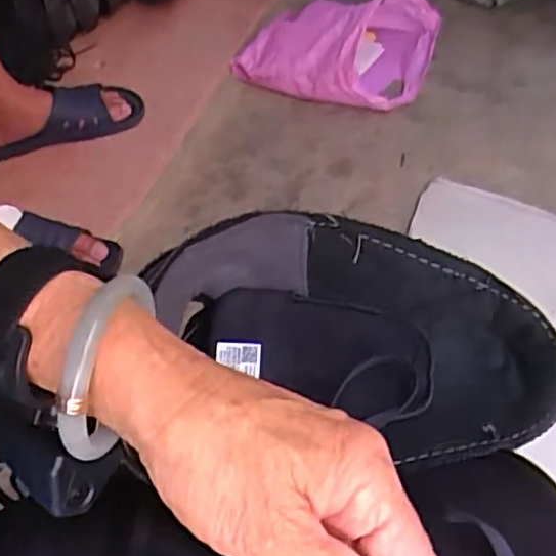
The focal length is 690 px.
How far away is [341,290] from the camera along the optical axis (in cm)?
40.1

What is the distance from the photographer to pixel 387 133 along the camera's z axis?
3.453 ft

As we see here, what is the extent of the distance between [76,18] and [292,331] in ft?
3.295

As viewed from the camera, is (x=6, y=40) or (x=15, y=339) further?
(x=6, y=40)

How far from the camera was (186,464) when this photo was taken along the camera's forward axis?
8.24 inches

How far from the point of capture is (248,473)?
0.206m

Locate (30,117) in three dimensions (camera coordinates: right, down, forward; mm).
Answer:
(-367, -238, 1010)

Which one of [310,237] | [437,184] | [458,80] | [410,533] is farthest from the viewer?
[458,80]

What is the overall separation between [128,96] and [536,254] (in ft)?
2.128

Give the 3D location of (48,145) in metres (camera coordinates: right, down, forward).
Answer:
(-0.343, -0.198, 1.021)

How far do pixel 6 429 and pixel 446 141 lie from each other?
89.7 cm

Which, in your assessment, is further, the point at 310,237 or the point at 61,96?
the point at 61,96

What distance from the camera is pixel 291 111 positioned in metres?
1.068

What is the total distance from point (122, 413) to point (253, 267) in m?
0.193

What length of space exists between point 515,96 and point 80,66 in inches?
28.97

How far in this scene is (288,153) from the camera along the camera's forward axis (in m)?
1.067

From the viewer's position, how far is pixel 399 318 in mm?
401

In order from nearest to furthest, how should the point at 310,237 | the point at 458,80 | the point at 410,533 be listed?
the point at 410,533 → the point at 310,237 → the point at 458,80

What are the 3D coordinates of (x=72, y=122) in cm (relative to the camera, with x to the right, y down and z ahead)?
(-31.2, -23.6, 103.4)

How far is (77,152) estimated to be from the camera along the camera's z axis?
1.038m

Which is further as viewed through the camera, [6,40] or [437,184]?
[6,40]

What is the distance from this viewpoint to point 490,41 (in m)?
1.201

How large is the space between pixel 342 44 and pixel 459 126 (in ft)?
0.725
